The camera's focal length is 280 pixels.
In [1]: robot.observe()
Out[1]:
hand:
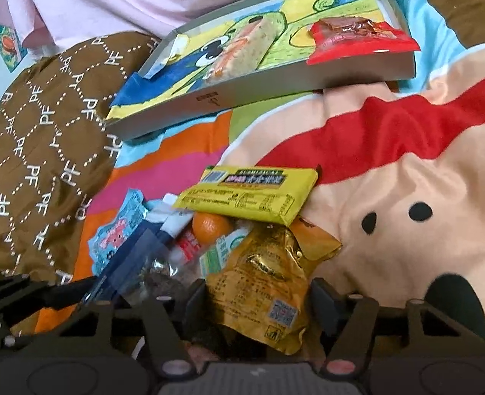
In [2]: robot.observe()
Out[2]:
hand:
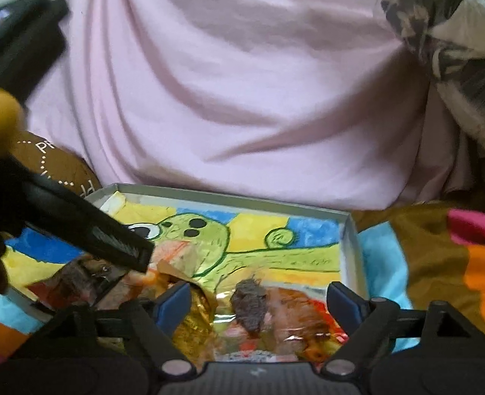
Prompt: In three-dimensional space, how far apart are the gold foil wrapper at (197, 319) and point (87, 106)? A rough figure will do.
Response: about 16 in

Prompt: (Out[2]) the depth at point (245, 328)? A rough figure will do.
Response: about 6 in

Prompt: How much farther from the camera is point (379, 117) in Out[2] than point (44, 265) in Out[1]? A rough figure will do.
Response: 5 in

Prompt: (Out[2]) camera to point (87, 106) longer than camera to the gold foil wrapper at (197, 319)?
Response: yes

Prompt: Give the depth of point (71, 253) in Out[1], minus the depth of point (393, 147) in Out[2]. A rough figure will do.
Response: -4 in

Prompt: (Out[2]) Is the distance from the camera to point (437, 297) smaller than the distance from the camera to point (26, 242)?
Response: yes

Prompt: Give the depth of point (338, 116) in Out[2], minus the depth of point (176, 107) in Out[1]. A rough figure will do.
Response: 5 in

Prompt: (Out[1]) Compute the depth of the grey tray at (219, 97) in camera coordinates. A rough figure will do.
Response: about 10 in

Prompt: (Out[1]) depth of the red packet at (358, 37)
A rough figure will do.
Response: about 7 in

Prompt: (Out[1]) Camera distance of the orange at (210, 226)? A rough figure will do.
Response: about 8 in

